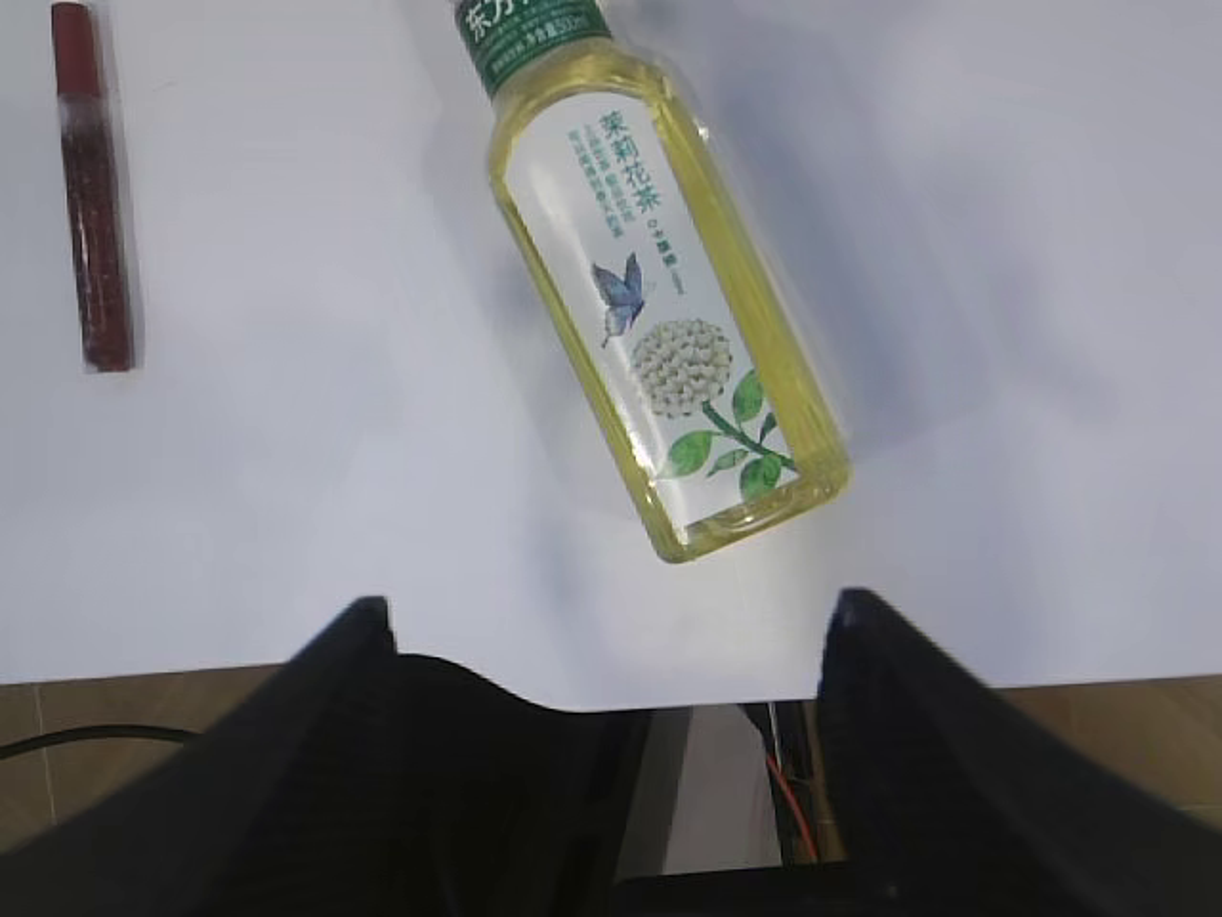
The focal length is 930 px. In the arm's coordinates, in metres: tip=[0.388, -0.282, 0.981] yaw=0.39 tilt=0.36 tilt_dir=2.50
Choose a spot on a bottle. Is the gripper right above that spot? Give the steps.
Bottle: pixel (655, 285)
Where the gripper would land: (690, 463)
Error right in the image ≈ -0.009 m
Error up in the image ≈ 0.046 m
Image right, in the arm's axes = (cos(yaw), sin(yaw)) = (cos(0.39), sin(0.39)) = (0.925, 0.380)
Image up, in the arm's axes = (-sin(yaw), cos(yaw)) = (-0.380, 0.925)
Move = error right * image right + error up * image up = -0.009 * (0.925, 0.380) + 0.046 * (-0.380, 0.925) = (-0.026, 0.039) m
Goal = tip + move = (0.388, -0.282) + (-0.026, 0.039) = (0.362, -0.243) m
Length of the move = sqrt((-0.026)^2 + 0.039^2) = 0.047 m
Lined up (within 0.02 m)? 0.047 >= 0.02, so no
